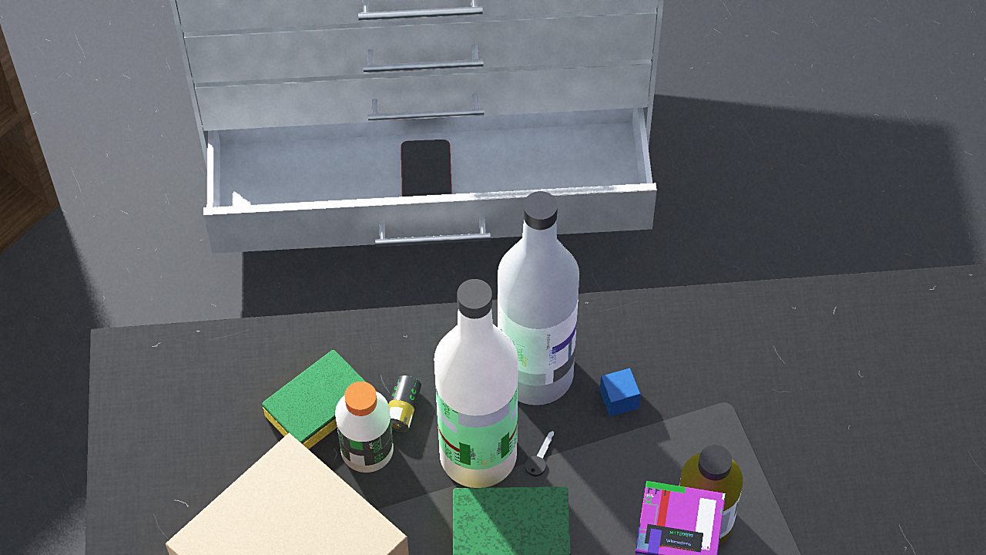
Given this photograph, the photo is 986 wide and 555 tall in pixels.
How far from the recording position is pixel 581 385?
2049 mm

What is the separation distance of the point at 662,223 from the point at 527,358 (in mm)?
1136

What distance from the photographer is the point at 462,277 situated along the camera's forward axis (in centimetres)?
301.6

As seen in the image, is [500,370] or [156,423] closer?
[500,370]

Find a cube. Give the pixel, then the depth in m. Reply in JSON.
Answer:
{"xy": [620, 391], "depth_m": 2.010}

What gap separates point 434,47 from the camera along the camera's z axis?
2749 millimetres

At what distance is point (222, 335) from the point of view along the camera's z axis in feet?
6.830

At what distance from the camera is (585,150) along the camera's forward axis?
2989mm

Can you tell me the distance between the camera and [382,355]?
2069 millimetres

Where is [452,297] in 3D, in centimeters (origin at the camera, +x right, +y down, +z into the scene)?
(-5.9, 2.9, 299.8)

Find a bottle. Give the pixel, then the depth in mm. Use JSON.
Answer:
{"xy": [477, 393], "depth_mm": 1829}

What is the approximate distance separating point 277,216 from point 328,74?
8.34 inches

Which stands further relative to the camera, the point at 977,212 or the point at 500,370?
the point at 977,212

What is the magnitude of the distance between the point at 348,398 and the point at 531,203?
0.892 ft

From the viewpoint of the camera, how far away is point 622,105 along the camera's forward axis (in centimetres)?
288.8

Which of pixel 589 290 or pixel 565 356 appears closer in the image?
pixel 565 356

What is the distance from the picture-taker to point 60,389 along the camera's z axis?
2920 mm

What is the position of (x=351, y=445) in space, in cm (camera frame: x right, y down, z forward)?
(-13.5, 16.0, 195.5)

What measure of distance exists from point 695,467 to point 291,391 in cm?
41.4
